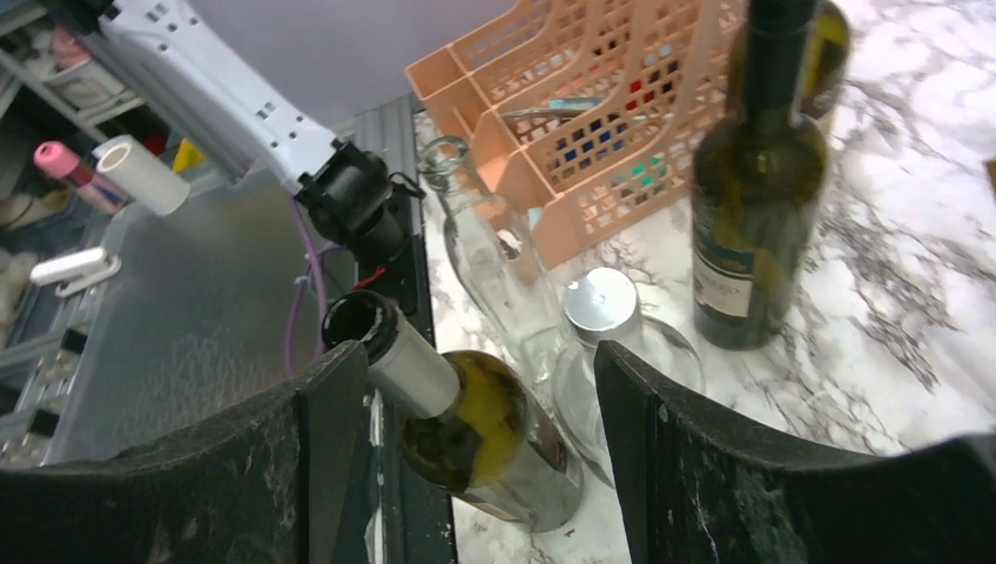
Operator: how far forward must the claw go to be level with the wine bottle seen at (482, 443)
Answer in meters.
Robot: 0.017 m.
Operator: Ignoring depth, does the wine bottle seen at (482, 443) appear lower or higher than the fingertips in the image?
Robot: Lower.
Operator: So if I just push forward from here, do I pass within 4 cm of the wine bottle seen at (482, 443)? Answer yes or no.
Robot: No.
